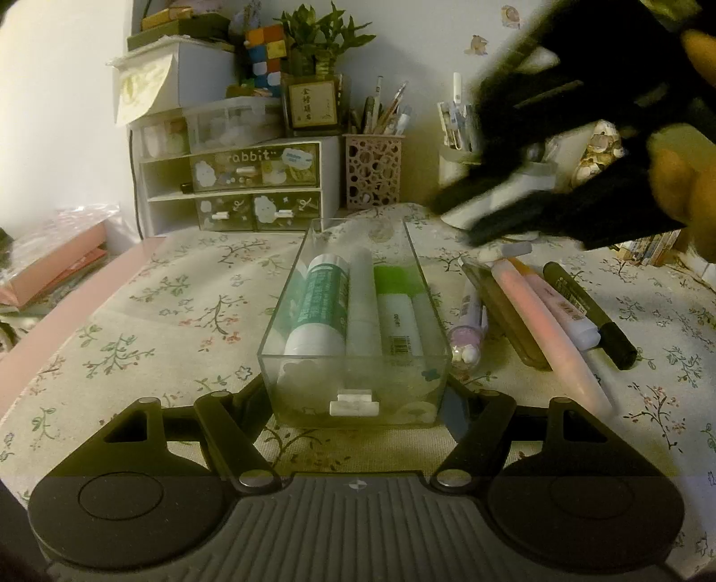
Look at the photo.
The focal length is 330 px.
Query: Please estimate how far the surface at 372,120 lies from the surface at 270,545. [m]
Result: 0.421 m
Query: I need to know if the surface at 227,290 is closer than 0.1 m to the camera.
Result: No
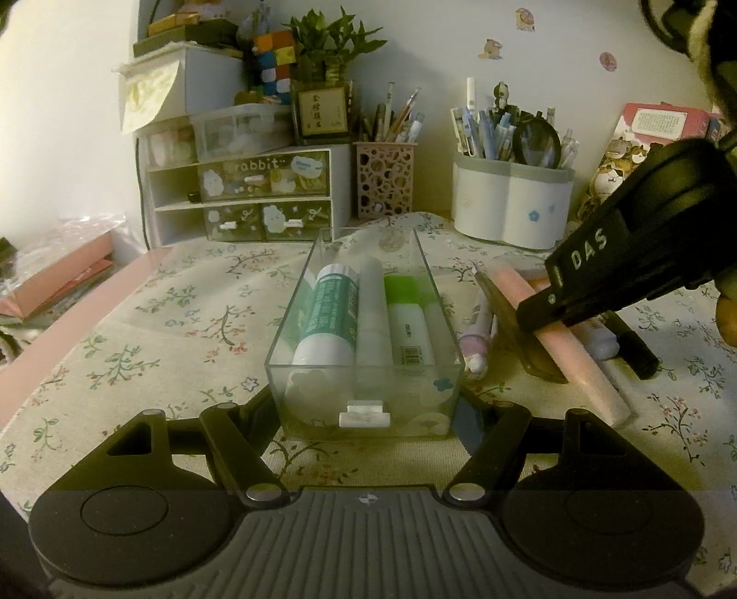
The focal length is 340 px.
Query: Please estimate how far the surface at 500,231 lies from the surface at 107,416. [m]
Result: 0.368 m
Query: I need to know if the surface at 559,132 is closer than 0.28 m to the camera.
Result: No
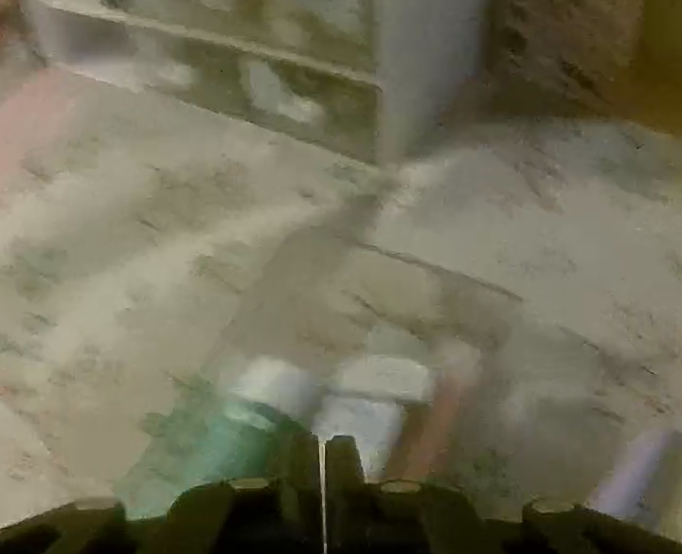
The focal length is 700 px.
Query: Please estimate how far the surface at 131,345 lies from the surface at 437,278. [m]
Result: 0.116 m
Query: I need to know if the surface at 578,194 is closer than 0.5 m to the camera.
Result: Yes
